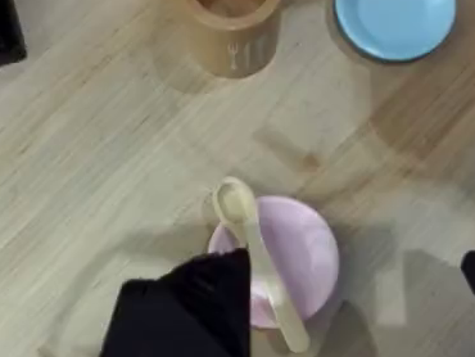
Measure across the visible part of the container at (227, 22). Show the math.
Actual size: about 5.7 cm
Edges: (182, 34), (276, 34)
Size in pixels = 276 - 182 = 94 px
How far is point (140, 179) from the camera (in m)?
0.30
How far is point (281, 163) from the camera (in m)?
0.30
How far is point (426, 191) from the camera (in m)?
0.30
